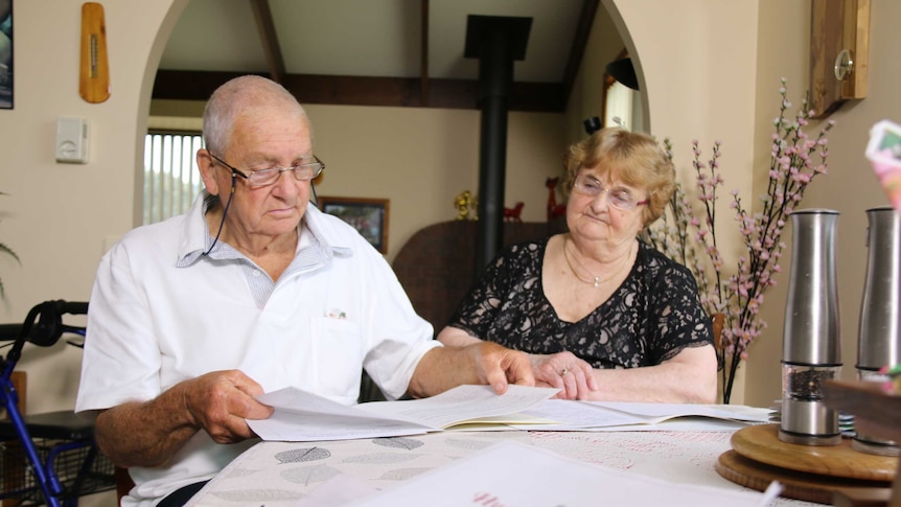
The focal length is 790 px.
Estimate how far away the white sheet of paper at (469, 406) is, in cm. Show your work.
Endpoints: (357, 406), (558, 390)
Real span ≈ 28.4 cm
Apparent span = √((558 - 357)² + (406 - 390)²) = 202 px
Distance from the camera = focal length · real span / apparent span = 790 · 28.4 / 202 = 111.1 cm
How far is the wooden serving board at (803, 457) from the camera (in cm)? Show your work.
Endpoints: (731, 436), (895, 472)
Real span ≈ 15.1 cm
Apparent span = √((895 - 731)² + (472 - 436)²) = 168 px
Distance from the camera = focal length · real span / apparent span = 790 · 15.1 / 168 = 71.0 cm
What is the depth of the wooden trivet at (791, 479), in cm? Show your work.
Endpoints: (714, 465), (889, 499)
Real span ≈ 16.2 cm
Apparent span = √((889 - 714)² + (499 - 465)²) = 178 px
Distance from the camera = focal length · real span / apparent span = 790 · 16.2 / 178 = 71.9 cm
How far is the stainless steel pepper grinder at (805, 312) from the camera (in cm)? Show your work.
Endpoints: (814, 210), (808, 445)
Real span ≈ 22.0 cm
Apparent span = √((814 - 808)² + (445 - 210)²) = 235 px
Distance from the camera = focal length · real span / apparent span = 790 · 22.0 / 235 = 74.0 cm
